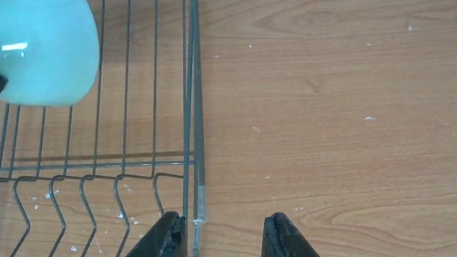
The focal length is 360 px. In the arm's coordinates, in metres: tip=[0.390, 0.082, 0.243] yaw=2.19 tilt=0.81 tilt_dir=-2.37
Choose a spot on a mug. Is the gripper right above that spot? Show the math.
Mug: pixel (16, 21)
Where the gripper would land: (269, 221)
Gap right in the picture ≈ -0.143 m
Gap up in the picture ≈ 0.119 m
Picture right, in the arm's axes = (cos(yaw), sin(yaw)) = (cos(2.19), sin(2.19)) = (-0.580, 0.814)
Picture up, in the arm's axes = (-sin(yaw), cos(yaw)) = (-0.814, -0.580)
Move = gap right × picture right + gap up × picture up = -0.143 × (-0.580, 0.814) + 0.119 × (-0.814, -0.580) = (-0.014, -0.185) m
New position = tip + move = (0.390, 0.082) + (-0.014, -0.185) = (0.376, -0.103) m
Distance to move = √((-0.014)² + (-0.185)²) = 0.186 m
Lined up (within 0.02 m)? 0.186 ≥ 0.02, so no
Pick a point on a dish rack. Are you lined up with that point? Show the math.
Dish rack: pixel (112, 151)
Where the gripper would land: (269, 221)
Gap right in the picture ≈ -0.152 m
Gap up in the picture ≈ 0.067 m
Picture right, in the arm's axes = (cos(yaw), sin(yaw)) = (cos(2.19), sin(2.19)) = (-0.580, 0.814)
Picture up, in the arm's axes = (-sin(yaw), cos(yaw)) = (-0.814, -0.580)
Move = gap right × picture right + gap up × picture up = -0.152 × (-0.580, 0.814) + 0.067 × (-0.814, -0.580) = (0.034, -0.163) m
New position = tip + move = (0.390, 0.082) + (0.034, -0.163) = (0.424, -0.081) m
Distance to move = √(0.034² + (-0.163)²) = 0.167 m
Lined up (within 0.02 m)? 0.167 ≥ 0.02, so no
